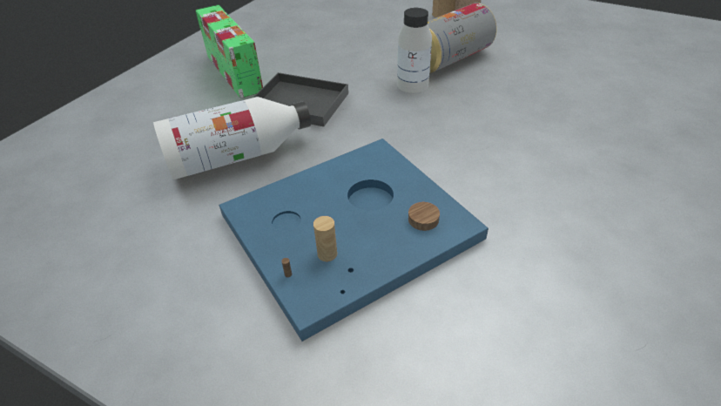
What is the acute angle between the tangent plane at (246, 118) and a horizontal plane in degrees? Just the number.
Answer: 37
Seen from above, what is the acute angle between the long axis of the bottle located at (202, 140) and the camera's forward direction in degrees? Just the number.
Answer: 67
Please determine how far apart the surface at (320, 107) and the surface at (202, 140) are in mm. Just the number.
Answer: 179
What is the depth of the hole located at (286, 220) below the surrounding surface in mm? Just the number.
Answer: 3
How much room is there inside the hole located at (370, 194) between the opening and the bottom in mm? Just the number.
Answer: 11
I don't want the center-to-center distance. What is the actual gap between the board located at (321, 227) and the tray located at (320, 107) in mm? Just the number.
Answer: 78
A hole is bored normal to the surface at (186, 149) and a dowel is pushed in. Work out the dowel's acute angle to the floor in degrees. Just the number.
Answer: 26
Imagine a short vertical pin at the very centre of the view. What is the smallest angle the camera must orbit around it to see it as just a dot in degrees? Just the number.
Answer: 47
